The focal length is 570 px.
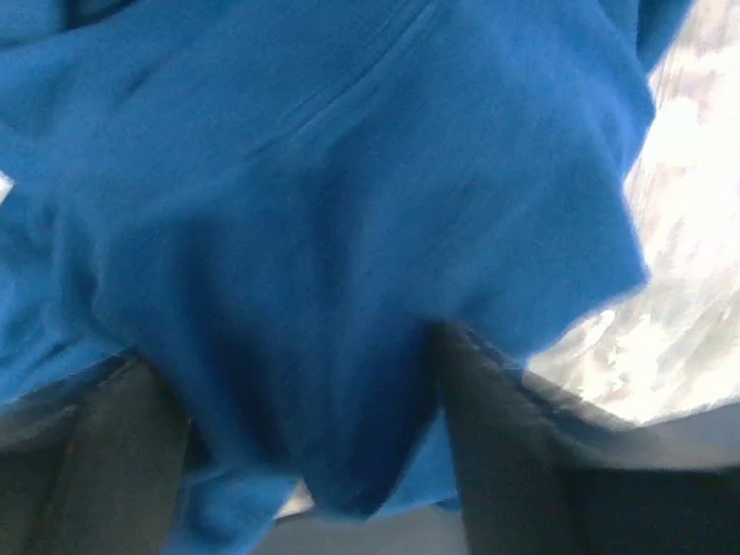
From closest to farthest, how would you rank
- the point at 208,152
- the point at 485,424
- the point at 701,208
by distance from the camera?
the point at 485,424
the point at 208,152
the point at 701,208

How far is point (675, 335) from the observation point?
31.0cm

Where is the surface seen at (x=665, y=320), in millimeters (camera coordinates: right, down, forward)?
(154, 22, 301)

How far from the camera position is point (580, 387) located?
0.303 meters

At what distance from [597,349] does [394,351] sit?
20.5 cm

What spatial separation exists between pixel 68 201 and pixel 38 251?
0.041 metres

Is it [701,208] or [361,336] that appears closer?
[361,336]

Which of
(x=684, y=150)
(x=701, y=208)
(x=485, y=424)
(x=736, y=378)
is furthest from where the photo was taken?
(x=736, y=378)

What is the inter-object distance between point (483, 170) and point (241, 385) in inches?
2.70

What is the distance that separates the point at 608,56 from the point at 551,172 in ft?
0.122

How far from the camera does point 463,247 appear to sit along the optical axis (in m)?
0.127

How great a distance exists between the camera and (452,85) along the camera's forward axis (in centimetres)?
11.8

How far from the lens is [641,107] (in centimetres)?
15.2

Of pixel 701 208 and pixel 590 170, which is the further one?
pixel 701 208

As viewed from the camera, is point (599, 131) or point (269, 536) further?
point (269, 536)

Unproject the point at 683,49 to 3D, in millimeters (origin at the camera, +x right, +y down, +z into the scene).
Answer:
(122, -89, 223)

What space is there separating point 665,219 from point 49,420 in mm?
265

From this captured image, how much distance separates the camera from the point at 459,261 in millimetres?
128

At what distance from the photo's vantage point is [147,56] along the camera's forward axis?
4.26 inches

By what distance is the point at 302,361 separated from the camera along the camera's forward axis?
0.400 feet

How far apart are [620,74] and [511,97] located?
1.62 inches

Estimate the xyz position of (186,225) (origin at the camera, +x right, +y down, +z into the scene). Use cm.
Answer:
(-3.6, -1.0, 11.0)

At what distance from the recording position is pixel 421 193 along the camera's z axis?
0.397 feet
